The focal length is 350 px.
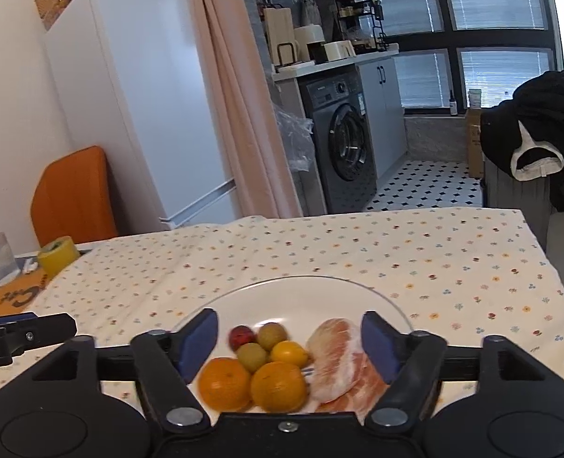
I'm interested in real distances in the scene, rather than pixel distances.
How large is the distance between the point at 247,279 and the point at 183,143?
0.820m

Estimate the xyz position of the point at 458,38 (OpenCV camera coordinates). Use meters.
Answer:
(1.259, -1.379, 2.007)

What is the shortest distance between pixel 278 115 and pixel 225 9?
1.664 ft

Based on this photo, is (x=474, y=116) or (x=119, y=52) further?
(x=474, y=116)

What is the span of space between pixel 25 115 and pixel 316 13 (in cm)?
212.3

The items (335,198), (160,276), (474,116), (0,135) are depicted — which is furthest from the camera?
(474,116)

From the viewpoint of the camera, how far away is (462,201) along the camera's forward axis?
1.866 m

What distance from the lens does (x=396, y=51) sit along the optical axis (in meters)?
2.227

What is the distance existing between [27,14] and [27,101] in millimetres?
403

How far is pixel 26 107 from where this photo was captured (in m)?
1.058

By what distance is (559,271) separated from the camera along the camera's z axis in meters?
0.641

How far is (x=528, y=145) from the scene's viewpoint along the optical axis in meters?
0.809

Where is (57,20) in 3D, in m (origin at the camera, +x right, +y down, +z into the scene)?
(-0.832, -0.769, 0.915)

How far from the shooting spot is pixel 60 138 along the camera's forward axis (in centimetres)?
119.9

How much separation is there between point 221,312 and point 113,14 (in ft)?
3.230

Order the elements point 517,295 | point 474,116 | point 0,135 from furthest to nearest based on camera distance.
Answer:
point 474,116 → point 0,135 → point 517,295

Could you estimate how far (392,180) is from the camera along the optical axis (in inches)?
92.67

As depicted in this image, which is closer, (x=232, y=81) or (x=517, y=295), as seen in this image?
(x=517, y=295)

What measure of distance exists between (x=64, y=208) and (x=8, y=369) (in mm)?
977

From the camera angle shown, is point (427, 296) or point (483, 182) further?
point (483, 182)

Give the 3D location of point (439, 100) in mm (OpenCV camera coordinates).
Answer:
(1204, -997, 2369)

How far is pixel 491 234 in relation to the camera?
1.174ft

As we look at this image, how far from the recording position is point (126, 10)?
83.7 cm
